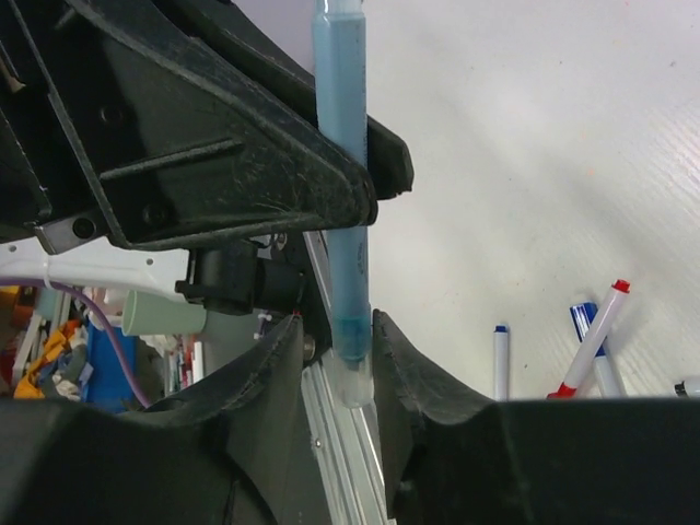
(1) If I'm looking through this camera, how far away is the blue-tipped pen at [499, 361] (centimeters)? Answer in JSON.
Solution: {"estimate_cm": 31.2}
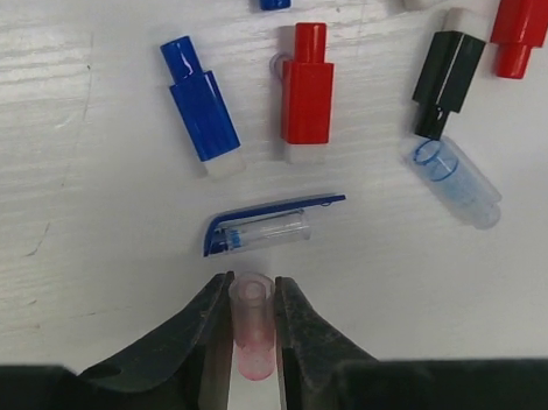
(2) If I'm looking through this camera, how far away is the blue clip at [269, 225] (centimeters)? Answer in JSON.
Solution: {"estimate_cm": 15.2}
